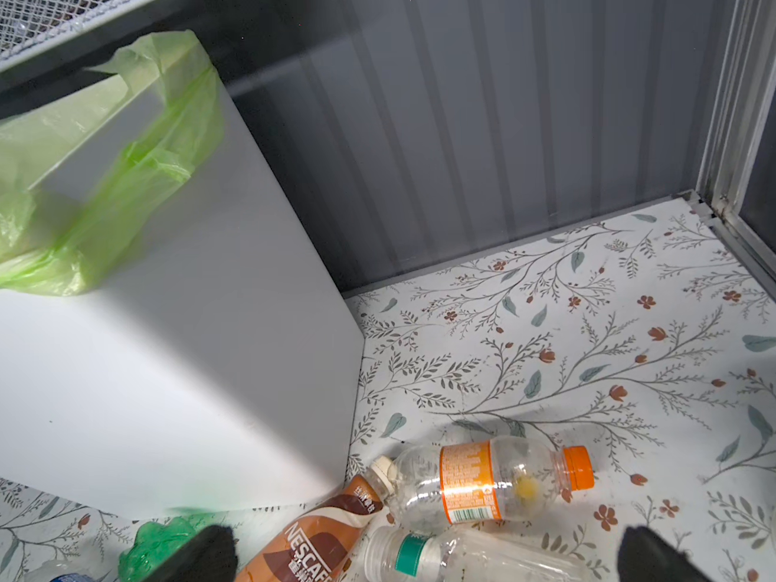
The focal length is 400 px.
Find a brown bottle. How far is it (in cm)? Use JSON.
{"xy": [288, 576], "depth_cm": 30.0}
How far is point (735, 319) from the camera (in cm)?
37.4
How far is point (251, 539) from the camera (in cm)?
38.8
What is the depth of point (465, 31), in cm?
38.4
